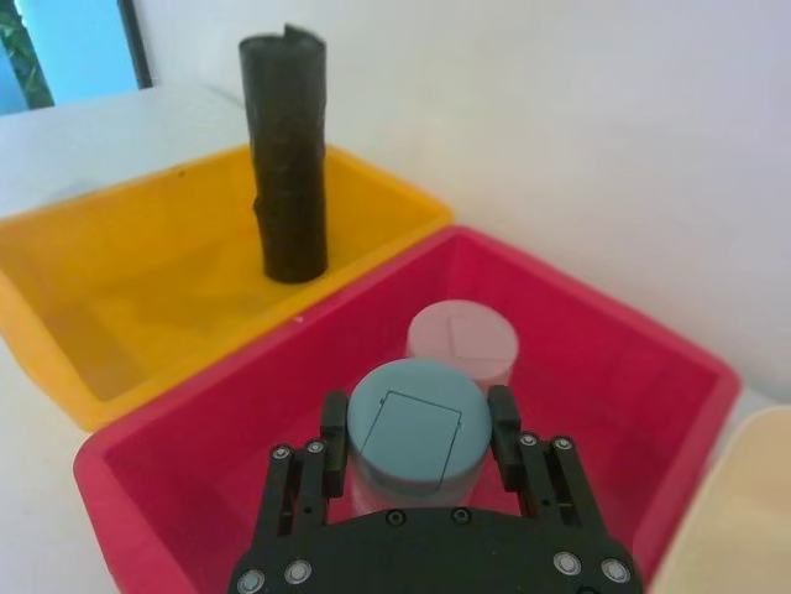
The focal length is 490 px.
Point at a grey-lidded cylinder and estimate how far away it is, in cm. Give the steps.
Location: (413, 427)
Opposite edges: (349, 434), (491, 429)
Size in pixels = √((491 - 349)² + (434 - 429)²) = 142 px
Actual size ≈ 4.6 cm
Distance = focal length × actual size / size in pixels = 490 × 4.6 / 142 = 15.9 cm
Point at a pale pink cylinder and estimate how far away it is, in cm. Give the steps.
Location: (460, 347)
Opposite edges: (414, 317), (515, 360)
Size in pixels = √((515 - 414)² + (360 - 317)²) = 110 px
Actual size ≈ 4.9 cm
Distance = focal length × actual size / size in pixels = 490 × 4.9 / 110 = 21.8 cm
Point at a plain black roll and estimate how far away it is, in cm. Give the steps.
Location: (291, 155)
Opposite edges: (282, 35), (285, 284)
Size in pixels = √((285 - 282)² + (284 - 35)²) = 249 px
Actual size ≈ 16.2 cm
Distance = focal length × actual size / size in pixels = 490 × 16.2 / 249 = 31.9 cm
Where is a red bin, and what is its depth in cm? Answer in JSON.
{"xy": [593, 333], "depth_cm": 27.1}
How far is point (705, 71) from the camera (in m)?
0.267
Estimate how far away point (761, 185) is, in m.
0.274
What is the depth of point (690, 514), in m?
0.169
